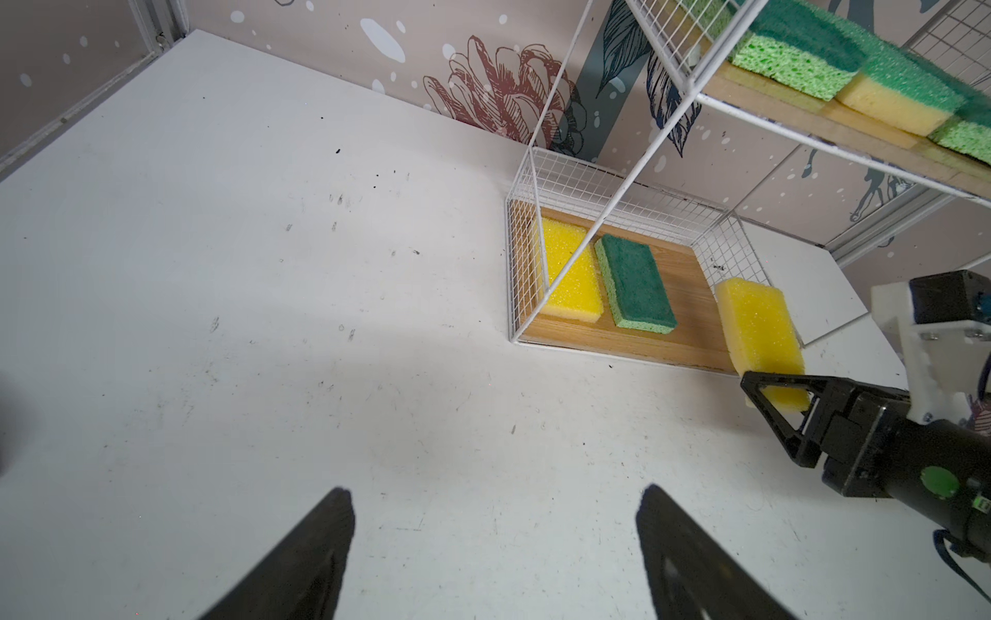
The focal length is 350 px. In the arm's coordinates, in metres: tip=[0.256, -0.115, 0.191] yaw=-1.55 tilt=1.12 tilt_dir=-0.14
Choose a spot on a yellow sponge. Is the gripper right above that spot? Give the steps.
Yellow sponge: pixel (762, 343)
Spot straight below the gripper: (402, 545)
Gap right in the picture ≈ 0.295 m
Gap up in the picture ≈ 0.144 m
Picture right, in the arm's axes = (cos(yaw), sin(yaw)) = (cos(-1.55), sin(-1.55)) = (0.021, -1.000)
Picture up, in the arm's axes = (-sin(yaw), cos(yaw)) = (1.000, 0.021)
Move = gap right × picture right + gap up × picture up = 0.295 × (0.021, -1.000) + 0.144 × (1.000, 0.021) = (0.150, -0.292) m
Target = tip + move = (0.256, -0.115) + (0.150, -0.292) = (0.406, -0.407) m
Length of the move = √(0.150² + (-0.292)²) = 0.328 m
Lined up (within 0.02 m)? 0.328 ≥ 0.02, so no
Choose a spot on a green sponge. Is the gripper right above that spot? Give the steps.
Green sponge: pixel (635, 287)
Spot straight below the gripper: (402, 545)
Gap right in the picture ≈ 0.225 m
Gap up in the picture ≈ 0.232 m
Picture right, in the arm's axes = (cos(yaw), sin(yaw)) = (cos(-1.55), sin(-1.55)) = (0.021, -1.000)
Picture up, in the arm's axes = (-sin(yaw), cos(yaw)) = (1.000, 0.021)
Move = gap right × picture right + gap up × picture up = 0.225 × (0.021, -1.000) + 0.232 × (1.000, 0.021) = (0.237, -0.220) m
Target = tip + move = (0.256, -0.115) + (0.237, -0.220) = (0.493, -0.335) m
Length of the move = √(0.237² + (-0.220)²) = 0.323 m
Lined up (within 0.02 m)? 0.323 ≥ 0.02, so no
